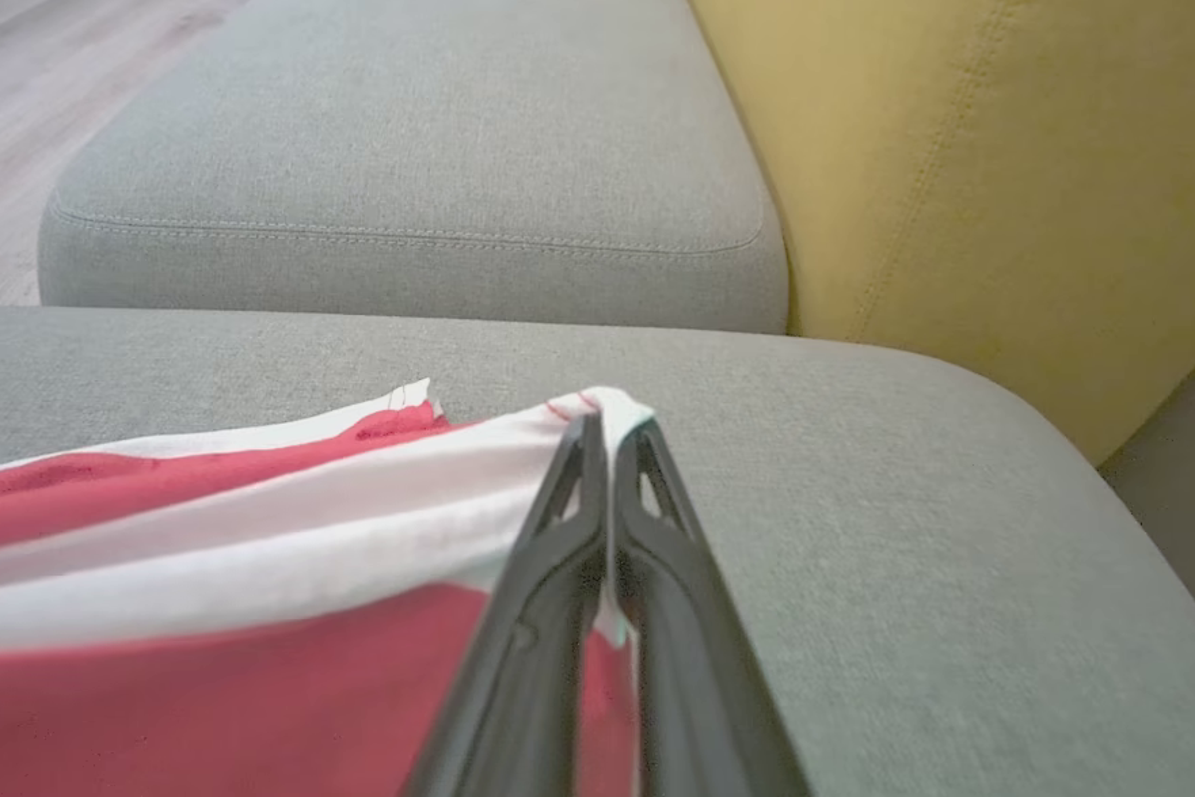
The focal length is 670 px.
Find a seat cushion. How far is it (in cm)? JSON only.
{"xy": [437, 144], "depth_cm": 49.1}
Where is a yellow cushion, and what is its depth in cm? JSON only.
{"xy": [1088, 45], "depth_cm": 32.8}
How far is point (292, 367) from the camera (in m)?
0.30
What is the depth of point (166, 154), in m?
0.47
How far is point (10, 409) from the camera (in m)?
0.26
